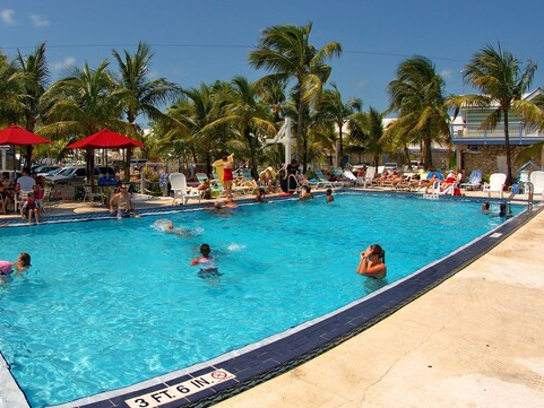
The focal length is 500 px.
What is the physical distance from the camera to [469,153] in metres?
34.6

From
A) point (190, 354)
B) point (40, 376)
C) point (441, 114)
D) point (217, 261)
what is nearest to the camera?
point (40, 376)

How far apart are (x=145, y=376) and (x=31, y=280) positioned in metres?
3.89

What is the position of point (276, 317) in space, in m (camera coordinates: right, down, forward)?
(-0.01, 1.66, 7.74)

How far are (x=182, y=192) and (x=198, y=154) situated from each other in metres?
10.9

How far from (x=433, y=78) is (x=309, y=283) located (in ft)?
70.5

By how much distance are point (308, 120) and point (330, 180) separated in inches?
177

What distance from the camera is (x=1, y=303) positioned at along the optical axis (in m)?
6.99

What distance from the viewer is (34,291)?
7636 mm

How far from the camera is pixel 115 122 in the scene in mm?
17319

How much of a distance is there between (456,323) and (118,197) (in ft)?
35.1

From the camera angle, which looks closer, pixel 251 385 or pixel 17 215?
pixel 251 385

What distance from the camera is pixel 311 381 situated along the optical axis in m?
4.19

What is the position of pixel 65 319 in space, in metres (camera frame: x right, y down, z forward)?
(-2.92, 1.63, 6.70)

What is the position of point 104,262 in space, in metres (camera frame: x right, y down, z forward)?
(-3.44, 1.21, 9.81)

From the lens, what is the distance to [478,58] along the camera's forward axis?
25.6 m

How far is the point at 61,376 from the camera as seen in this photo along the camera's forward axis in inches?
203

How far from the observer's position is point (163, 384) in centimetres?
391

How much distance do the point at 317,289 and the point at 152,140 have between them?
28430 mm

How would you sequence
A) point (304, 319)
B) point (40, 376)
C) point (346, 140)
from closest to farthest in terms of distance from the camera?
point (40, 376)
point (304, 319)
point (346, 140)

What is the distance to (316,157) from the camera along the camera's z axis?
1244 inches

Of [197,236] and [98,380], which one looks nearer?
[98,380]

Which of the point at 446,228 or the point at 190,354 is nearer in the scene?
the point at 190,354
